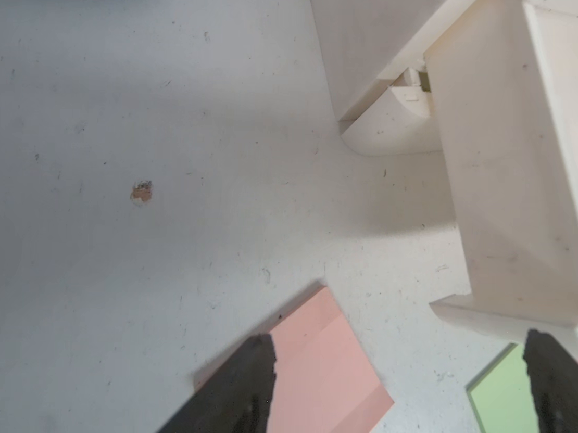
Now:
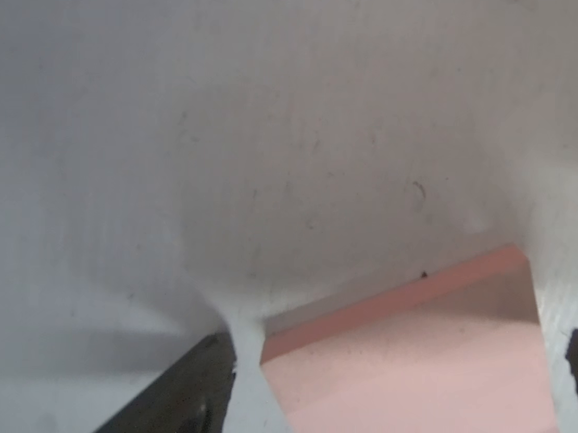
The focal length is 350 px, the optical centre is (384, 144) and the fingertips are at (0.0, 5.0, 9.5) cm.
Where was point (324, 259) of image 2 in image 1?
[223, 324]
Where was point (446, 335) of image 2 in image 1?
[297, 341]
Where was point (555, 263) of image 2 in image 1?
[346, 289]
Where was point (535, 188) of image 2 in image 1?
[323, 255]
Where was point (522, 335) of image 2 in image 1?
[337, 327]
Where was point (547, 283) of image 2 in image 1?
[346, 301]
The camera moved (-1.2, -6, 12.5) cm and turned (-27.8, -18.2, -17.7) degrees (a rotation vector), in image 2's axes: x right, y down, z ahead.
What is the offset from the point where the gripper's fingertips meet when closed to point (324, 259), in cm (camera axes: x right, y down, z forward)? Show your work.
Same point in image 1: (223, 324)
Lens distortion: small
Corrected for the turn = (223, 324) rotated by (27.8, 18.2, 17.7) degrees = (338, 104)
Parallax in y = 104 − 259 = -155 px
Pixels from centre = 104 − 144 = -40 px
Depth = (focal length × move down − pixels from centre × move ahead) ÷ parallax = (350 × (-6) − (-40) × 12.5) ÷ (-155) = (-2100 − (-500)) ÷ (-155) = -1600 ÷ (-155) = 10.3 cm
Right of the camera ≈ -1.8 cm
Down from the camera ≈ 3.2 cm
Offset = (right, down, depth) − fingertips = (-1.8, 3.2, 10.3) − (0.0, 5.0, 9.5) = (-1.8, -1.8, 0.8) cm
Between the fingers? no
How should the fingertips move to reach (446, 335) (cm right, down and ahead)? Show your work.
Same point in image 1: (297, 341)
Lens distortion: small
Corrected for the turn = (297, 341) rotated by (27.8, 18.2, 17.7) degrees = (391, 138)
Parallax in y = 138 − 335 = -197 px
Pixels from centre = 138 − 144 = -6 px
Depth = (focal length × move down − pixels from centre × move ahead) ÷ parallax = (350 × (-6) − (-6) × 12.5) ÷ (-197) = (-2100 − (-75)) ÷ (-197) = -2025 ÷ (-197) = 10.3 cm
Right of the camera ≈ 1.8 cm
Down from the camera ≈ 5.3 cm
Offset = (right, down, depth) − fingertips = (1.8, 5.3, 10.3) − (0.0, 5.0, 9.5) = (1.8, 0.3, 0.8) cm
Between the fingers? maybe
